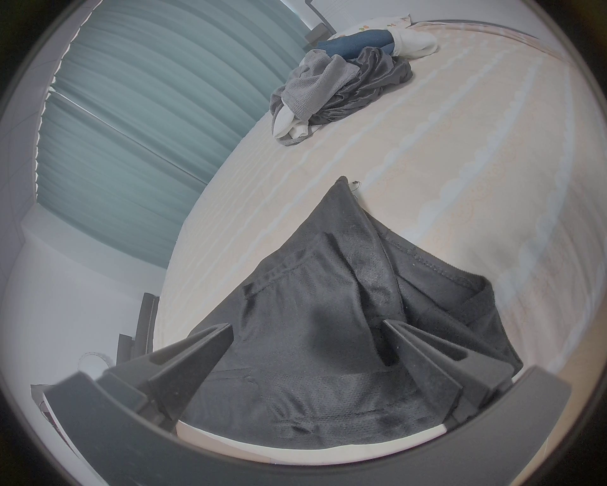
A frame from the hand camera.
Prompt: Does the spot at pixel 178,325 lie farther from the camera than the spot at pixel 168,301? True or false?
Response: false

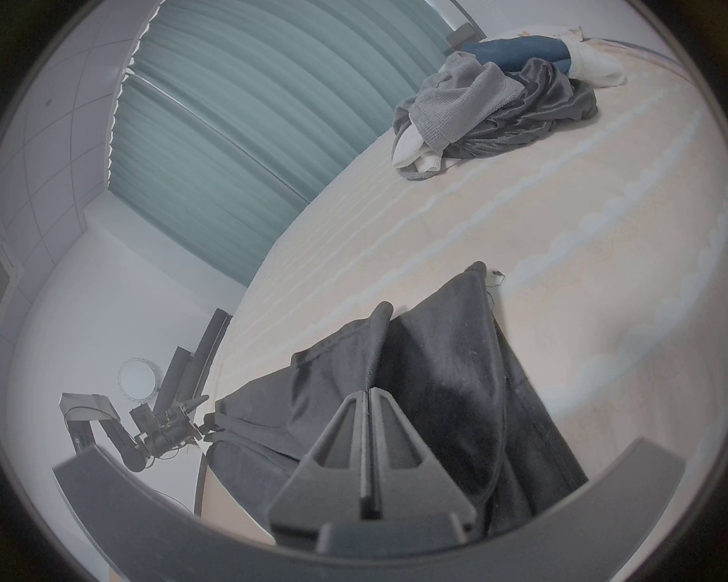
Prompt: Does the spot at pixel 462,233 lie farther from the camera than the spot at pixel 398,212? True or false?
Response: false

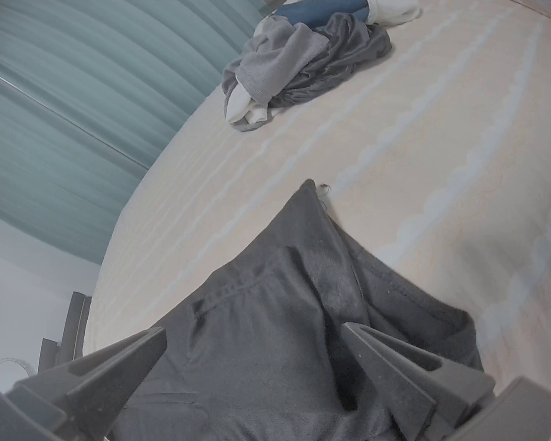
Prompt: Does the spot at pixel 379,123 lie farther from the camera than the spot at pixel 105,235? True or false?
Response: false

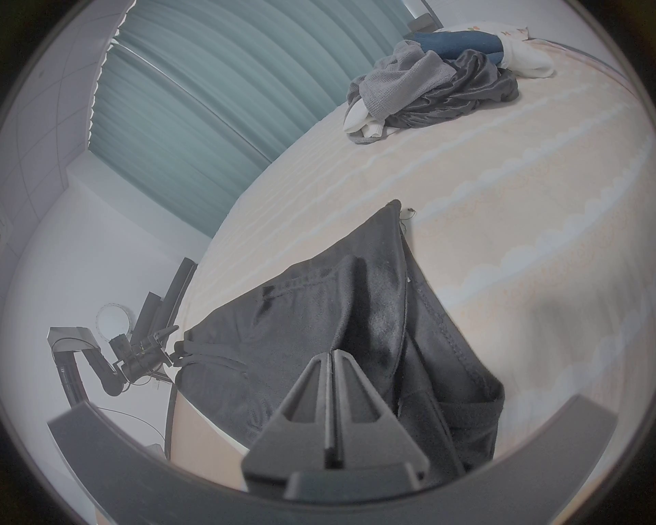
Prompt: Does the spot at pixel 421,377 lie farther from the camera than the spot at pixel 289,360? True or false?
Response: false

